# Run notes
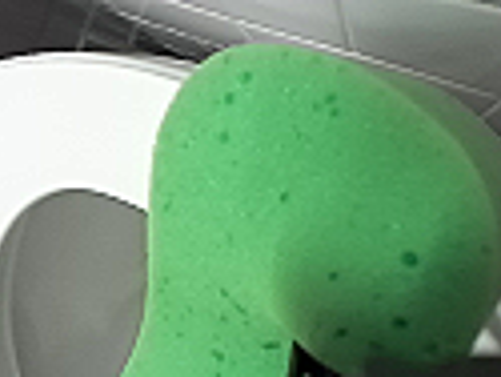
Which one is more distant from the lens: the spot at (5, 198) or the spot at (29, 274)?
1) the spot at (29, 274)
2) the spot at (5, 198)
1) the spot at (29, 274)
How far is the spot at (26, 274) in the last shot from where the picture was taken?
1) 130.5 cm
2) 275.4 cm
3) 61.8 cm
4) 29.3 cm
4) 29.3 cm
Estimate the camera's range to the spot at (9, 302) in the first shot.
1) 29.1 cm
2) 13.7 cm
1) 29.1 cm
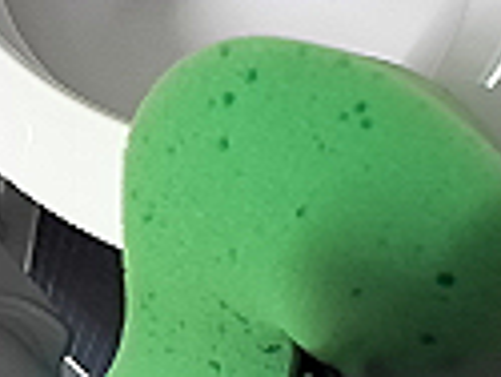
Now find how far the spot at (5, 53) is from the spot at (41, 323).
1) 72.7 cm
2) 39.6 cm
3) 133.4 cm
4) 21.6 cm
1) 72.7 cm
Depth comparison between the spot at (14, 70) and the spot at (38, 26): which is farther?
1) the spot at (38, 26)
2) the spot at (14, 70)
1) the spot at (38, 26)
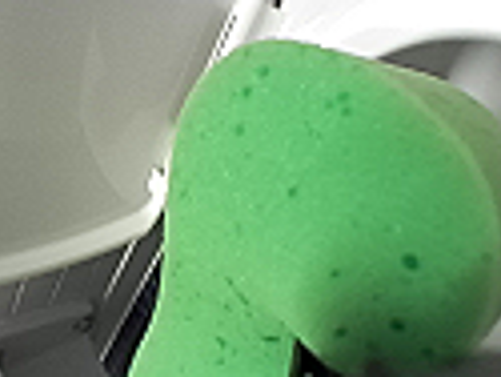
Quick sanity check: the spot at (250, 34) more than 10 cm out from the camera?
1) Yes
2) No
1) Yes
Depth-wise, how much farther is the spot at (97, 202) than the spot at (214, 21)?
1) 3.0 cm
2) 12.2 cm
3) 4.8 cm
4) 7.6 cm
3) 4.8 cm
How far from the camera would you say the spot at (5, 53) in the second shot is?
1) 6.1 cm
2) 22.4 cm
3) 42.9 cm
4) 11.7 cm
2) 22.4 cm
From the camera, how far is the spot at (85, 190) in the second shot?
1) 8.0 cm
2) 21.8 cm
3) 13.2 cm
2) 21.8 cm
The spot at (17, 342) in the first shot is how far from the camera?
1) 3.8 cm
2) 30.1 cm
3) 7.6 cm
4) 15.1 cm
2) 30.1 cm
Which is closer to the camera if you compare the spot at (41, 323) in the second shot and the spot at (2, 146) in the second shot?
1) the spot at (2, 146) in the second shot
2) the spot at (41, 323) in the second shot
1) the spot at (2, 146) in the second shot
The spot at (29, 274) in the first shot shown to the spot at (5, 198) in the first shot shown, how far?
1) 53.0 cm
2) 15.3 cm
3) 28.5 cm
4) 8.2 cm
4) 8.2 cm
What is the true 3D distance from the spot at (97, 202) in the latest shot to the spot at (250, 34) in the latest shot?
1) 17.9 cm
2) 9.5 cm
1) 17.9 cm
